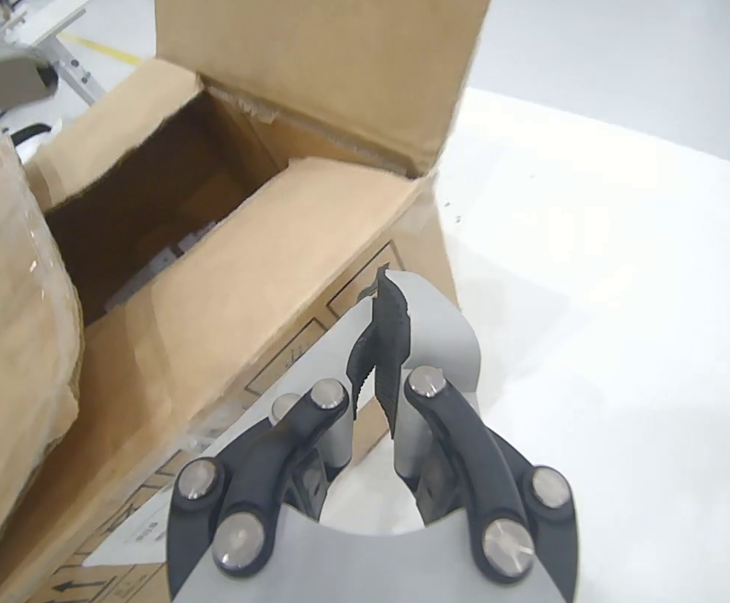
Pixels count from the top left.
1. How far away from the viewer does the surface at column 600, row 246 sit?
It's roughly 252 millimeters from the lens.
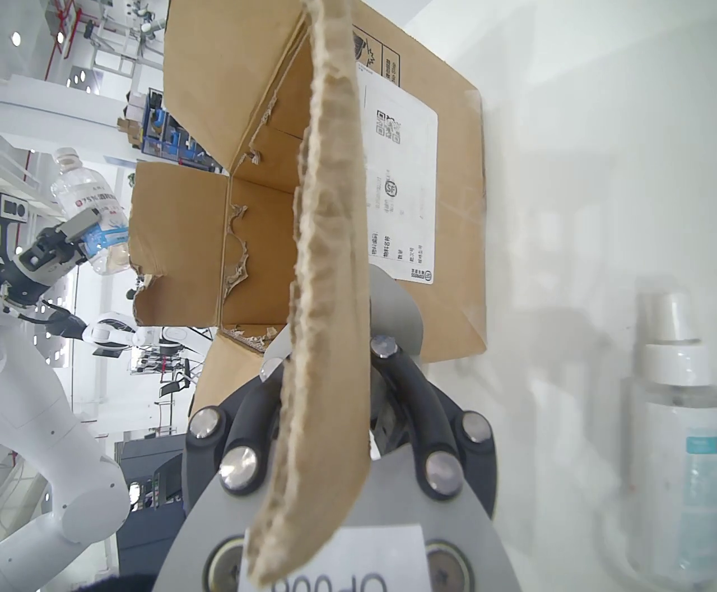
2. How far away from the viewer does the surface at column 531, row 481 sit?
It's roughly 182 millimeters from the lens.
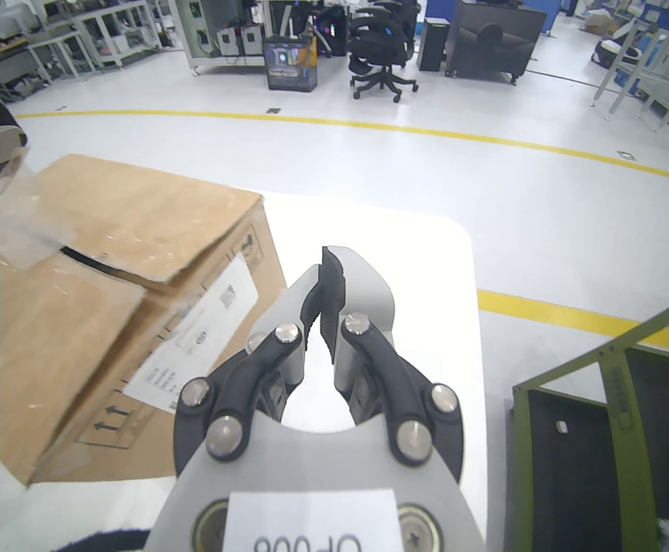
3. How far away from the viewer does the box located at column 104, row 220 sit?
It's roughly 217 millimeters from the lens.
